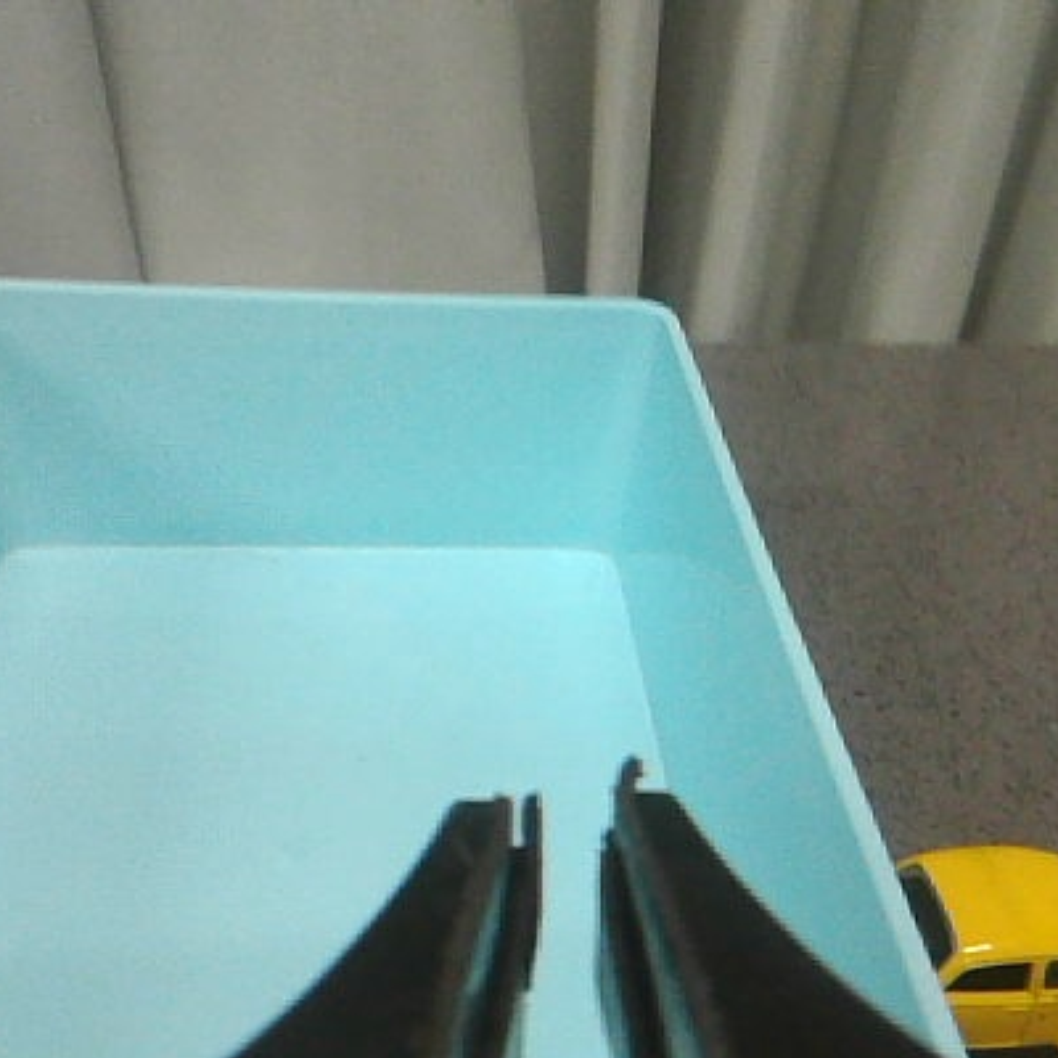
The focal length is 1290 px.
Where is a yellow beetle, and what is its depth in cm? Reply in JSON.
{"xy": [1043, 958], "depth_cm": 30.7}
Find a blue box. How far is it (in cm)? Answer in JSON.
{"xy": [125, 583], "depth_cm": 44.9}
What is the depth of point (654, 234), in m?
0.646
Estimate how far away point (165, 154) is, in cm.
56.8
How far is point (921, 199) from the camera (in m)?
0.631
